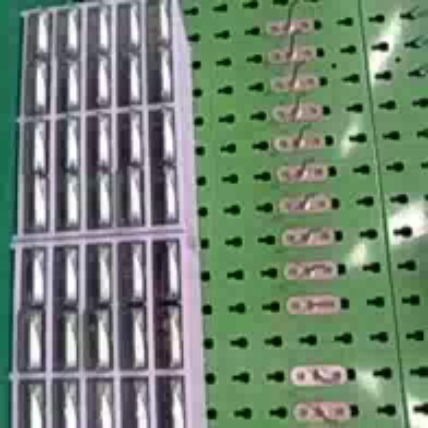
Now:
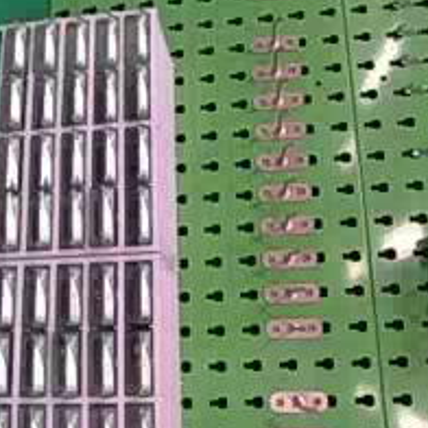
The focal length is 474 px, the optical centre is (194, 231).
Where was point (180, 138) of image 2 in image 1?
[198, 121]
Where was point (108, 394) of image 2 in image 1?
[139, 367]
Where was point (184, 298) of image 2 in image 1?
[205, 277]
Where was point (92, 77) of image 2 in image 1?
[116, 60]
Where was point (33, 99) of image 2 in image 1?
[58, 83]
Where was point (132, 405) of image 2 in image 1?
[162, 377]
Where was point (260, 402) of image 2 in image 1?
[282, 377]
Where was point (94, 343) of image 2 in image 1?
[125, 319]
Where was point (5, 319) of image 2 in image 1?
[37, 297]
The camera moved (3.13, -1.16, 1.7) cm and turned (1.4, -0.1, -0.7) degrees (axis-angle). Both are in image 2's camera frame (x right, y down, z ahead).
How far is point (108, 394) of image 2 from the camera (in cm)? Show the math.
Same point in image 1: (139, 367)
Lens distortion: small
Corrected for the turn = (139, 367) rotated by (-1.4, 0.1, 0.7) degrees = (138, 379)
Shift in x = 138 - 108 = 30 px
Pixels from centre = 138 - 194 = -56 px
Depth = (focal length * move right - pixels from centre * move ahead) / shift = (474 * 3.13 - (-56) * 1.7) / 30 = (1483.62 - (-95.2)) / 30 = 1578.82 / 30 = 52.6 cm
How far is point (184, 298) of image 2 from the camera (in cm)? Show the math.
Same point in image 1: (205, 277)
Lens distortion: small
Corrected for the turn = (205, 277) rotated by (-1.4, 0.1, 0.7) degrees = (205, 289)
Shift in x = 205 - 184 = 21 px
Pixels from centre = 205 - 194 = 11 px
Depth = (focal length * move right - pixels from centre * move ahead) / shift = (474 * 3.13 - 11 * 1.7) / 21 = (1483.62 - 18.7) / 21 = 1464.92 / 21 = 69.8 cm
